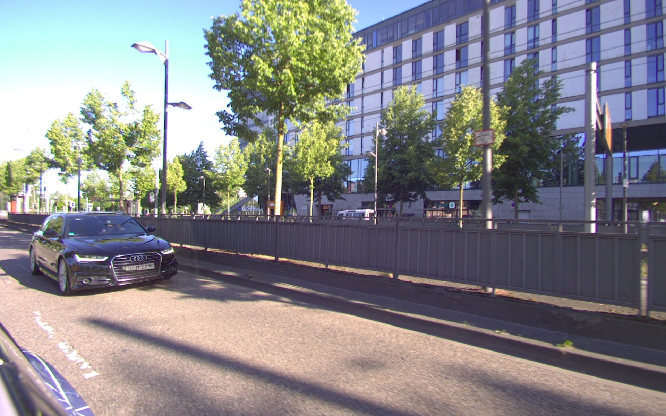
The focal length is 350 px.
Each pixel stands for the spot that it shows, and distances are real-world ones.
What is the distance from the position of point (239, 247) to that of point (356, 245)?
3379mm

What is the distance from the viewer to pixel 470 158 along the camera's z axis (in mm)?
15441

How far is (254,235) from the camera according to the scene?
7.72 meters

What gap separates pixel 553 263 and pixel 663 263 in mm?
921

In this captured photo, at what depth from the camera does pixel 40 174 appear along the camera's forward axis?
2795 centimetres

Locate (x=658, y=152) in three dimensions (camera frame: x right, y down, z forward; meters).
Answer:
(28.91, -4.61, 30.27)

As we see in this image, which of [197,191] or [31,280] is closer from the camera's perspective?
[31,280]

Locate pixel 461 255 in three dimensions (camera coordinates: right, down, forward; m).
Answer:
(1.81, 0.64, 4.68)

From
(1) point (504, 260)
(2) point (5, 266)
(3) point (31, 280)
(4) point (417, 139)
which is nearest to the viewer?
(1) point (504, 260)

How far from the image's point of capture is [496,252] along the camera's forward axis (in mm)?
4386

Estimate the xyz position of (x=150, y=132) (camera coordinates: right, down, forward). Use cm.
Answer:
(-762, -311, 1486)

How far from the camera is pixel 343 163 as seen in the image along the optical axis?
3678 centimetres

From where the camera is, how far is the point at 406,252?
17.1 ft

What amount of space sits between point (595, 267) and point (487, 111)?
2173 mm

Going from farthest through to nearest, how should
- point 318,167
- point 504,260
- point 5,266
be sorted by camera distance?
point 318,167
point 5,266
point 504,260

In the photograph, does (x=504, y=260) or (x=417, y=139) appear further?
(x=417, y=139)

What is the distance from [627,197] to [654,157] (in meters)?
25.9

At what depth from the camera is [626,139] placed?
12.9 metres

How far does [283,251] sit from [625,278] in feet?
17.3

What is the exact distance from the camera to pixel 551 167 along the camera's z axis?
25.3 m

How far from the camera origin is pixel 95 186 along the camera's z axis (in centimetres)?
5500

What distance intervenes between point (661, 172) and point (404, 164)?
28303 mm

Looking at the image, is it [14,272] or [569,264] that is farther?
[14,272]
